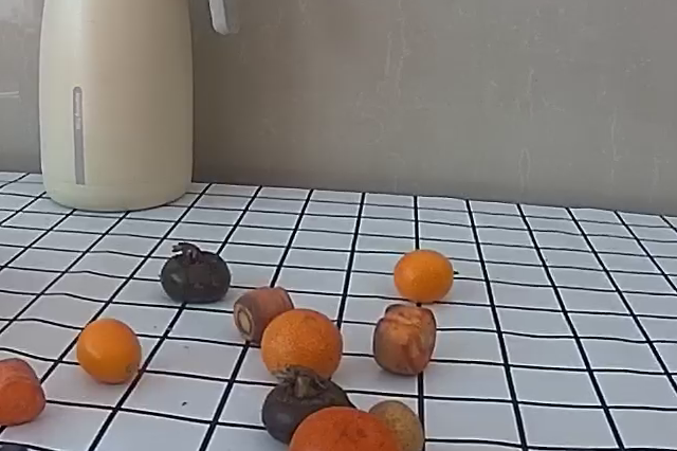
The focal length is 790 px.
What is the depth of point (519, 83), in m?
0.690
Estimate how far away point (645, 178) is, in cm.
70.0
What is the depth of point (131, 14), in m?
0.591
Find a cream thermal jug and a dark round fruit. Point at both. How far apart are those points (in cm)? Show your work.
Cream thermal jug: pixel (115, 91), depth: about 60.4 cm
Dark round fruit: pixel (304, 392), depth: about 33.7 cm
Gap across the image: about 24.2 cm
Depth gap = 60.4 - 33.7 = 26.7 cm
Straight-line distance = sqrt(gap across the image^2 + depth gap^2) = sqrt(24.2^2 + 26.7^2) = 36.0 cm
